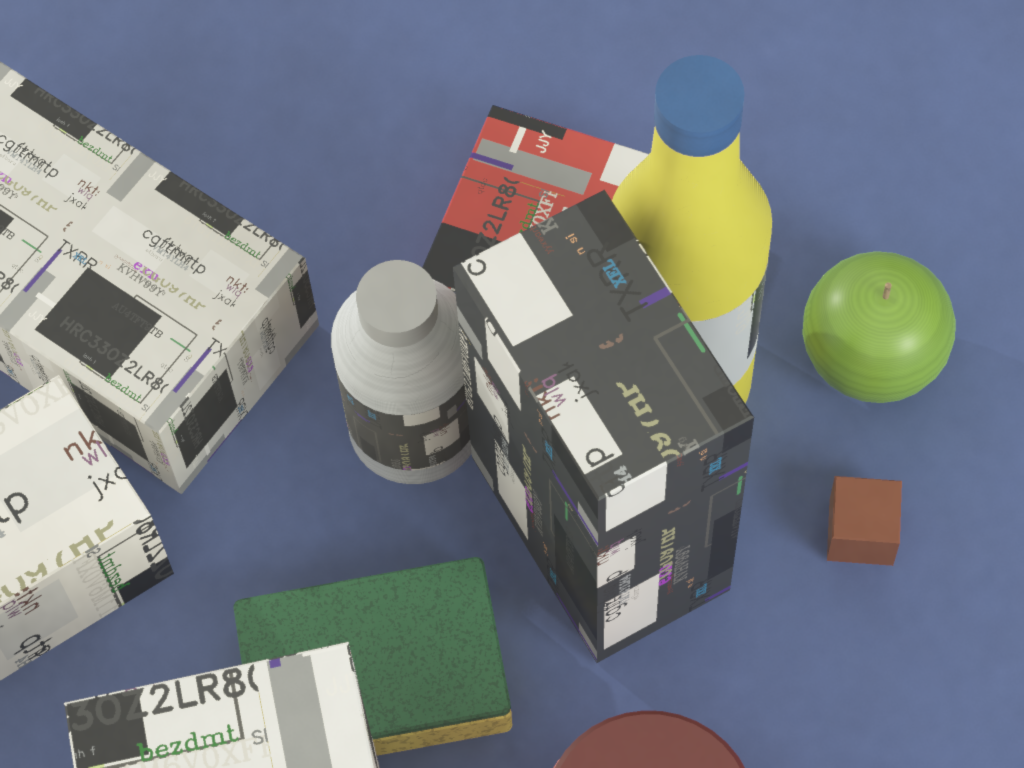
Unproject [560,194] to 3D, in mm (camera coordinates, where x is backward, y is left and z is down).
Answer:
(-1135, -20, -79)

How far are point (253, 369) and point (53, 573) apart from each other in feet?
0.417

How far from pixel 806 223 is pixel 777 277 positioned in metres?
0.029

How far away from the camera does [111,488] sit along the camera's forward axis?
1.045 meters

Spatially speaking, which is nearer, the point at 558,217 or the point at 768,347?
the point at 558,217

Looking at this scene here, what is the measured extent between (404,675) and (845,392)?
21.2cm

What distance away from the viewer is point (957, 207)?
45.66 inches

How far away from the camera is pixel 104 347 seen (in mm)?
1072

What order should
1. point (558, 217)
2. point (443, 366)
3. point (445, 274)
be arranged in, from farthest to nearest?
point (445, 274) → point (443, 366) → point (558, 217)

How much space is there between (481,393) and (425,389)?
2.4cm

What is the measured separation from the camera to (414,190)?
1170 mm

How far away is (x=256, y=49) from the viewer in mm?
1200

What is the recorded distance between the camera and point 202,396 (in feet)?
3.524

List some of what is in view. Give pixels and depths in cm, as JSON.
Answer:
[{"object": "cube", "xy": [864, 520], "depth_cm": 107.5}, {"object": "bottle", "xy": [402, 374], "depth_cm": 103.2}]

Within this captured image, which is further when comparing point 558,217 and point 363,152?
point 363,152

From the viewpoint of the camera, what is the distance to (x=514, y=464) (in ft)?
3.396

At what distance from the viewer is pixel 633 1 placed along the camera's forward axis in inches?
47.45

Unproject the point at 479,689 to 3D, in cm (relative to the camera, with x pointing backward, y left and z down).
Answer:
(-104.8, 1.2, 11.7)
